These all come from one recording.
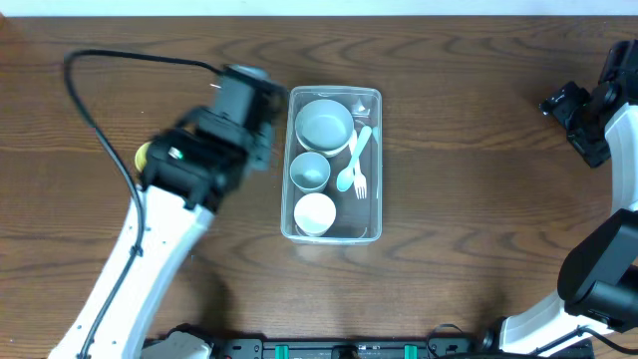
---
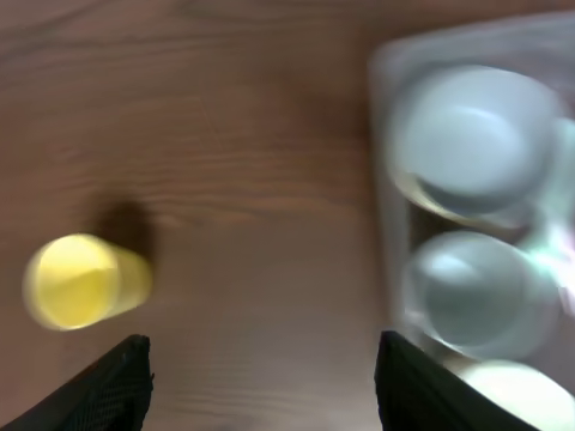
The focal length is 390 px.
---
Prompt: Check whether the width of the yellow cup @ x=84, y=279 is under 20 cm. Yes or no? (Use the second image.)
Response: yes

